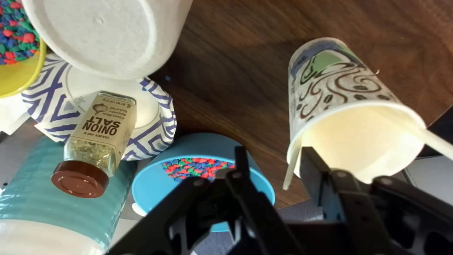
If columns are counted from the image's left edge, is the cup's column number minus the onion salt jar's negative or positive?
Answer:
positive
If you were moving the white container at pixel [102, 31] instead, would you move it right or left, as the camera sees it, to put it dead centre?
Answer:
right
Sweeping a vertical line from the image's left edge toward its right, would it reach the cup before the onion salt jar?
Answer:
no
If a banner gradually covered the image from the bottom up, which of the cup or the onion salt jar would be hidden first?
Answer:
the onion salt jar
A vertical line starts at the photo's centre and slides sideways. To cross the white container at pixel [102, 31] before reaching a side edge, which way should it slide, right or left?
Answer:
left
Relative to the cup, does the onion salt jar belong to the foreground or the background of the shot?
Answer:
the background
